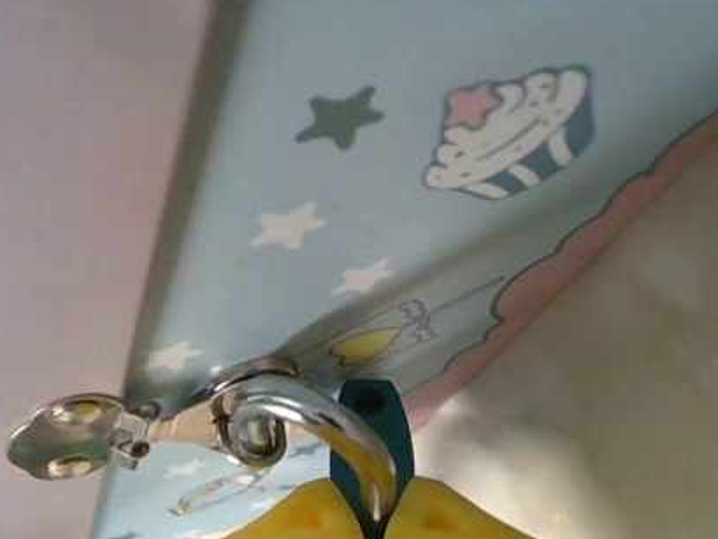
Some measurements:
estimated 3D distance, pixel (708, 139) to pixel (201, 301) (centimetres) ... 5.9
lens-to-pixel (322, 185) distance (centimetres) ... 6.4
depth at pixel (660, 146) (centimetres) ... 7.4
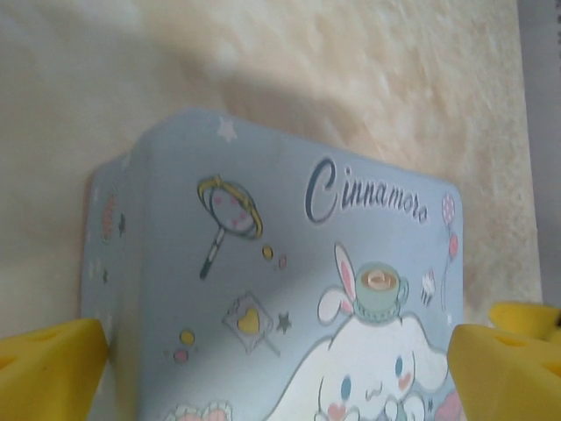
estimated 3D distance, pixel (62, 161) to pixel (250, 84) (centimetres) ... 10.5
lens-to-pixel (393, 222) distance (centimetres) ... 13.9
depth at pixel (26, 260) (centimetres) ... 12.3
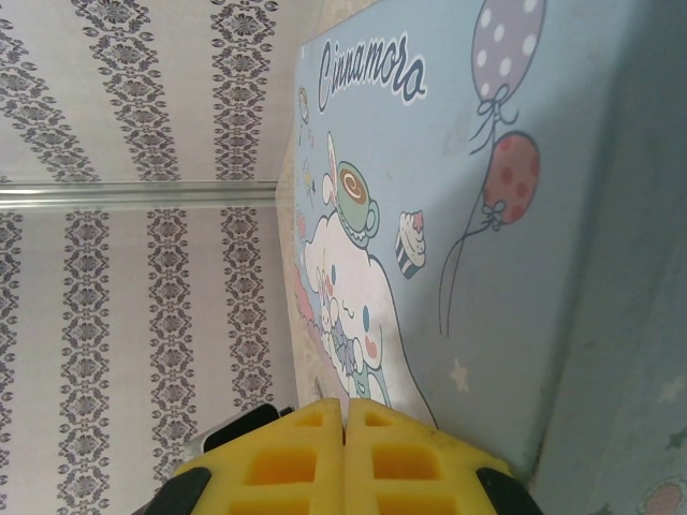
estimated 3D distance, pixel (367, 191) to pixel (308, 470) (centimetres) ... 7.4
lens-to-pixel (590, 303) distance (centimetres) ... 6.2
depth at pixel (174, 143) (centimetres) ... 67.1
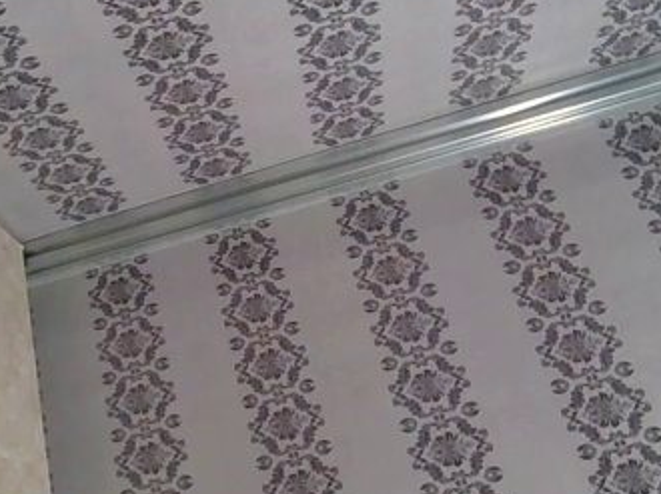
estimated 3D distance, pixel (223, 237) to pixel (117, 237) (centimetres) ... 11.1
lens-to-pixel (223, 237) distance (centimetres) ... 81.6
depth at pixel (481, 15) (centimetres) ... 70.7
